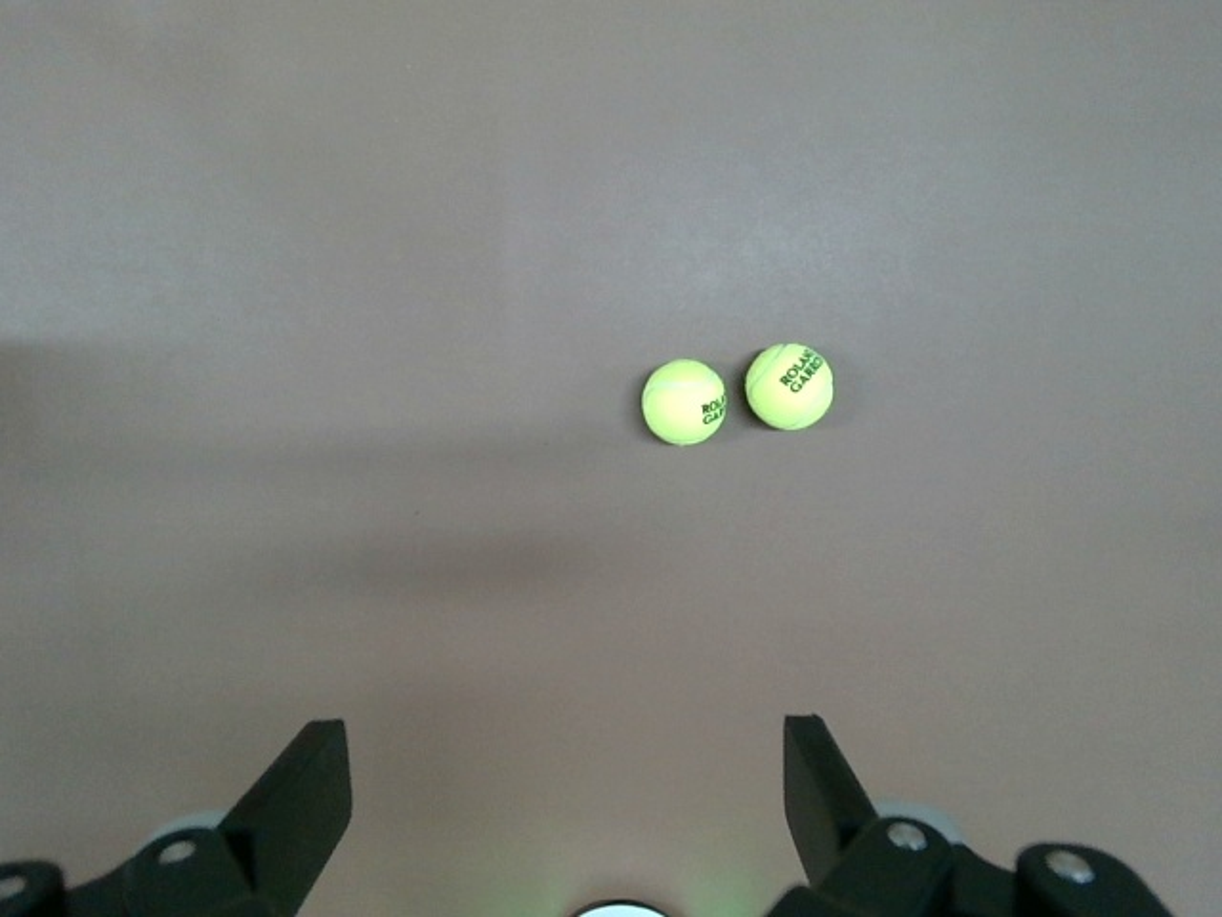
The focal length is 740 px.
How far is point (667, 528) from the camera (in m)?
0.65
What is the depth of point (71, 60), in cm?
59.0
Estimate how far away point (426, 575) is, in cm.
66.3
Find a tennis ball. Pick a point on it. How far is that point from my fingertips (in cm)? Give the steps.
Where the fingertips would meet: at (566, 730), depth ≈ 16.4 cm
Tennis ball: at (684, 392), depth ≈ 57.1 cm
Ahead = object depth − fingertip depth = 57.1 − 16.4 = 40.7 cm
Right of the fingertips ≈ 6.4 cm
Down from the fingertips ≈ -11.3 cm
Straight-line distance = √(ahead² + right² + down²) = √(40.7² + 6.4² + (-11.3)²) = 42.7 cm
